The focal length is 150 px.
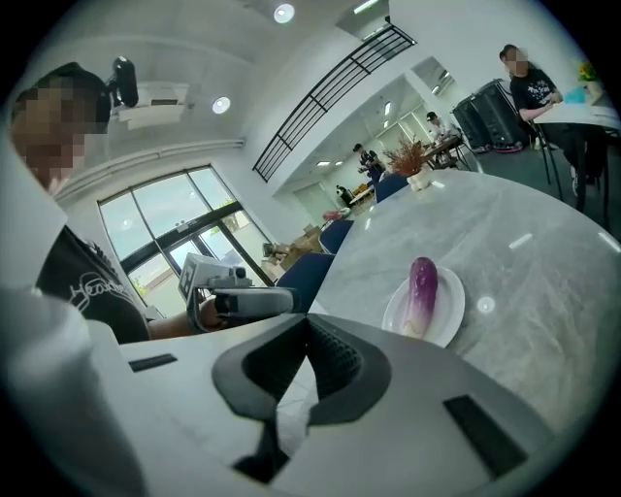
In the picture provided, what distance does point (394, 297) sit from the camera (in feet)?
0.83

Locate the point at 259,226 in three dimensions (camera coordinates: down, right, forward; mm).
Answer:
(-592, -1622, 4696)

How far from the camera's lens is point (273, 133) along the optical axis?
13.349 ft

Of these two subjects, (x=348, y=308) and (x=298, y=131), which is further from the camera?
(x=298, y=131)

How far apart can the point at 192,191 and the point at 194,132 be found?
2032 mm

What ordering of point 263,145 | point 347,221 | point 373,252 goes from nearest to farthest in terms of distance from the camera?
point 373,252, point 347,221, point 263,145

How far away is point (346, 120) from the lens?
126.06 inches

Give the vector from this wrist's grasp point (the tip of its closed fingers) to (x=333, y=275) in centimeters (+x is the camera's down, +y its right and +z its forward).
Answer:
(6.5, 10.2, 44.3)

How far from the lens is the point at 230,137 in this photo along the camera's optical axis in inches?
172.54

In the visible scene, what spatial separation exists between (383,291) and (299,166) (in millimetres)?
4891

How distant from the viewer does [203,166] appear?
4004mm

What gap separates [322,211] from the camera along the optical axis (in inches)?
271.22

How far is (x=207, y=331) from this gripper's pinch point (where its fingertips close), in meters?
0.15

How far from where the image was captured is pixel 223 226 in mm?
3846

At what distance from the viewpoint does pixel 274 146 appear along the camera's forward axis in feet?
14.22

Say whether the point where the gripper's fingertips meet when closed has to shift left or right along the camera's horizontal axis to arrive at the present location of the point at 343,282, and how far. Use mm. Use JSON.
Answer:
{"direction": "right", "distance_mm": 117}

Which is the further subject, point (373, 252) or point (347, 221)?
point (347, 221)

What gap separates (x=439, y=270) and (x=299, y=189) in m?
6.63

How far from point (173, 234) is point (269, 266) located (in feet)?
8.47

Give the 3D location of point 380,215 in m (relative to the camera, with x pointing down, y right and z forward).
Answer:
(-0.152, 0.386, 0.728)

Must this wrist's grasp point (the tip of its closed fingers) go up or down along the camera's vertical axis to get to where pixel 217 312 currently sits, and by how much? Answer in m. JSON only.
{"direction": "down", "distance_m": 0.034}

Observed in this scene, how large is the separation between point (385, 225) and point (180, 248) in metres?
4.14

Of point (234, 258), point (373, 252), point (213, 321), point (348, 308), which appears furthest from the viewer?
point (234, 258)

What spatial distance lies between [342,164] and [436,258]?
6928 millimetres

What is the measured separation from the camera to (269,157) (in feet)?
15.28

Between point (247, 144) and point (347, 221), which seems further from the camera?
point (247, 144)

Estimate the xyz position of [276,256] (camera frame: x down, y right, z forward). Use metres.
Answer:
(0.329, -0.873, 3.872)
